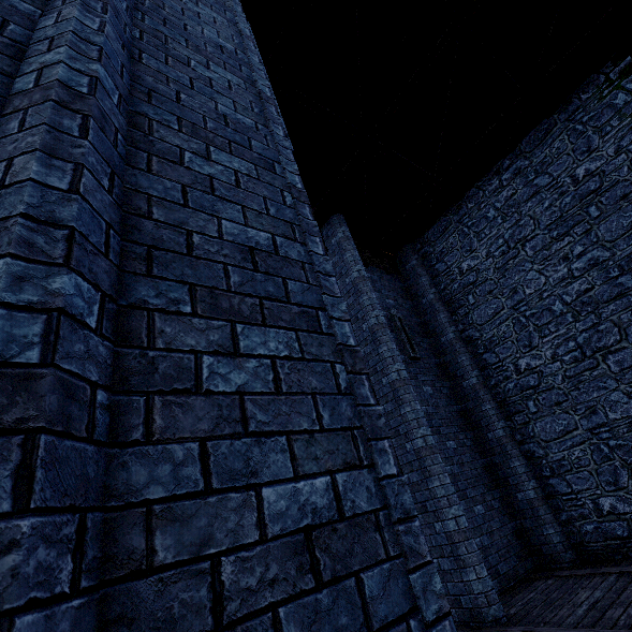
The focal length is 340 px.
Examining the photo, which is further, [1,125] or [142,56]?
[142,56]

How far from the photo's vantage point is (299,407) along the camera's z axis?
1.61 m

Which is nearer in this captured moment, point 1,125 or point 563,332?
point 1,125

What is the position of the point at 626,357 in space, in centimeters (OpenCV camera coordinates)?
(674, 92, 749)

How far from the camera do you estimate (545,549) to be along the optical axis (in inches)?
307

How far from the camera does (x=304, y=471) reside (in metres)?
1.43

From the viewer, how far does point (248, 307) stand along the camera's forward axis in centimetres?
179

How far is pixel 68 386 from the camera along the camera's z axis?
100cm

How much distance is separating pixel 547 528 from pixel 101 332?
404 inches

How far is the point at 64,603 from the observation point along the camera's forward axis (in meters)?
0.78

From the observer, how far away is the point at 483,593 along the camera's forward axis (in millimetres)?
5655

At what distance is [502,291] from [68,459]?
35.3ft

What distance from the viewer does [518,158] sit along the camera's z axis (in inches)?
395

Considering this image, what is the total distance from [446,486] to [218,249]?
21.7 ft

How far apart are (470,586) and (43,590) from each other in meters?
7.21

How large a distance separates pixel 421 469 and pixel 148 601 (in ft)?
22.4

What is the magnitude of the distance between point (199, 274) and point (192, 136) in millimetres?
1249

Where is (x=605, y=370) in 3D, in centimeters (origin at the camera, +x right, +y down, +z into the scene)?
(651, 124, 773)

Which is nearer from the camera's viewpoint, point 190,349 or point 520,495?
point 190,349

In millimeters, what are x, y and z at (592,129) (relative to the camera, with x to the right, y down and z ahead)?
(6827, -4587, 8671)

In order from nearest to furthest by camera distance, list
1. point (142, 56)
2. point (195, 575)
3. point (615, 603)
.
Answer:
point (195, 575) → point (142, 56) → point (615, 603)

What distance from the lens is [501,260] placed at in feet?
32.7

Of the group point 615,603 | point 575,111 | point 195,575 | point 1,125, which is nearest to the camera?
point 195,575
